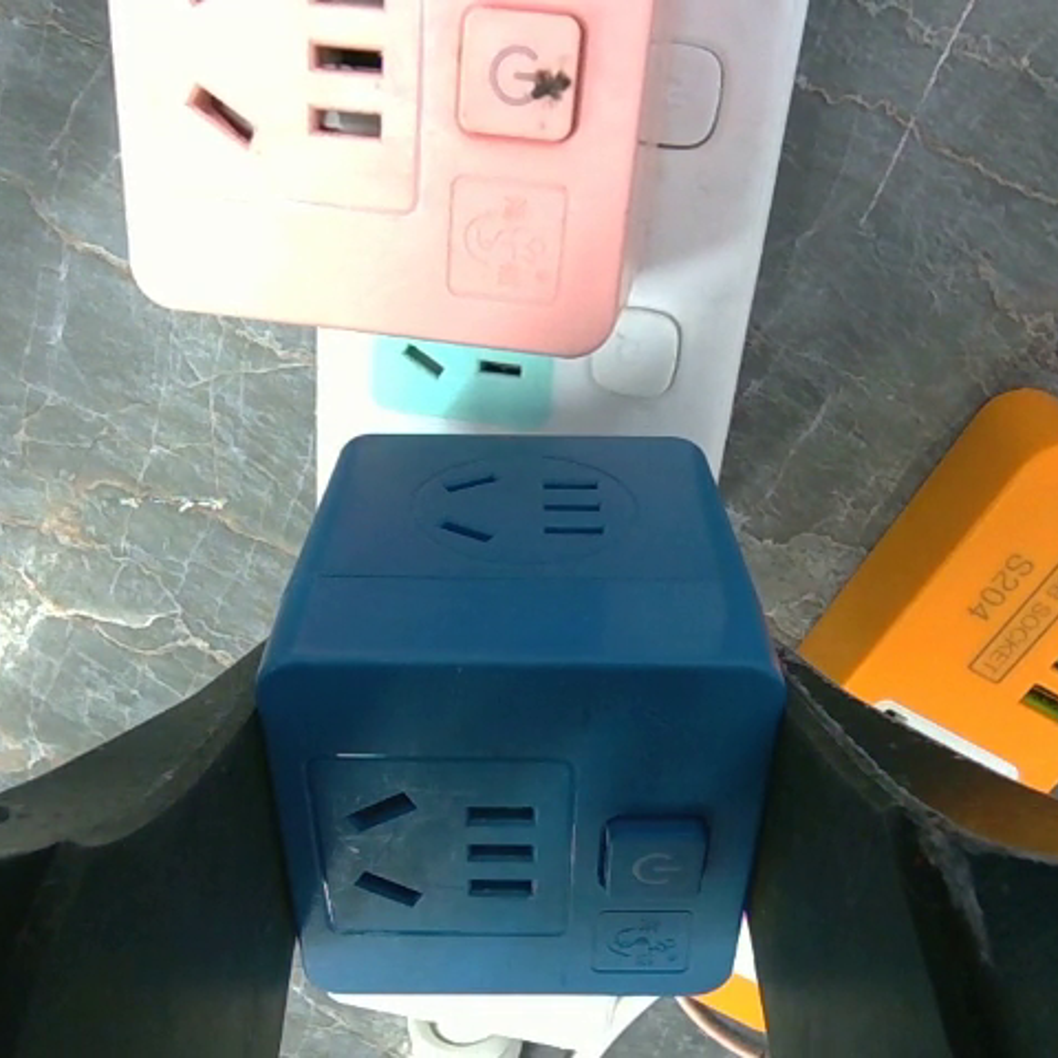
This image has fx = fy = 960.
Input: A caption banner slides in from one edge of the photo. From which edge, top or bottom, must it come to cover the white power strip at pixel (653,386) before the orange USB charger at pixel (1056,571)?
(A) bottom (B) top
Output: B
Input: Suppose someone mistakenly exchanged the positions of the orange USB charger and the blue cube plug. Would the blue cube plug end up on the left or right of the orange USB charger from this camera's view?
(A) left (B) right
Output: B
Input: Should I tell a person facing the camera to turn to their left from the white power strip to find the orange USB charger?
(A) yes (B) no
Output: A
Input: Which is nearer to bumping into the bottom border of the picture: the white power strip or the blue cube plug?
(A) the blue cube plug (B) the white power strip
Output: A
